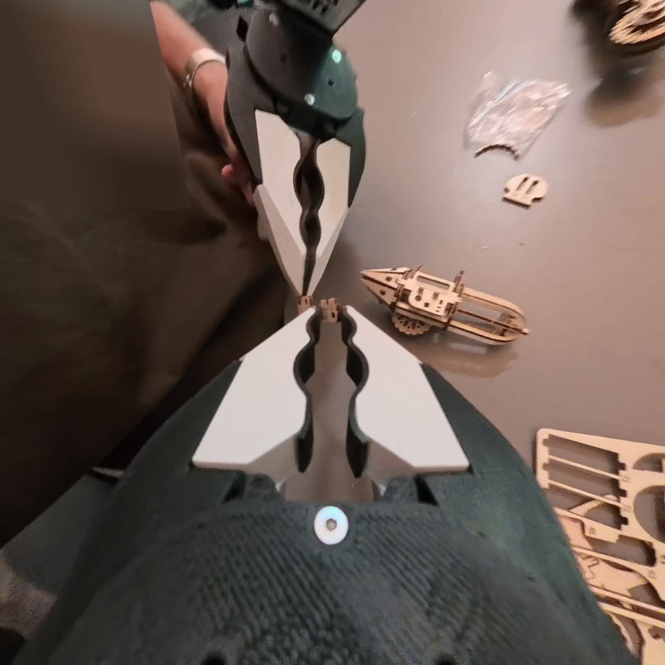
Judging by depth only, is point column 497, row 292 nearer to the viewer than the half-built wooden model seen at column 442, row 306?
A: Yes
B: No
=> B: No
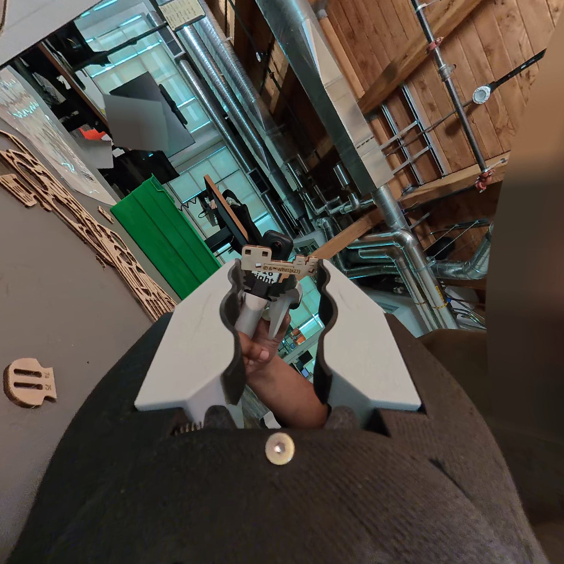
Judging by depth only, is point column 470, row 180 nearer to the viewer than the punched-out sheets seen at column 88, row 225?
A: No
B: Yes
=> A: No
